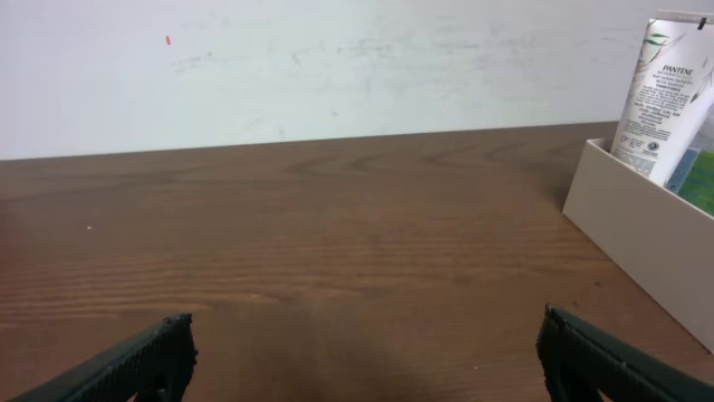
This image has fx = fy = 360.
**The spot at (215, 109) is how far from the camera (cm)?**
57

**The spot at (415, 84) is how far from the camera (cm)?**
57

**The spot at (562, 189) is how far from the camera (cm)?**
46

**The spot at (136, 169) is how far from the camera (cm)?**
54

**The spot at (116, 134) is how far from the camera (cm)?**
57

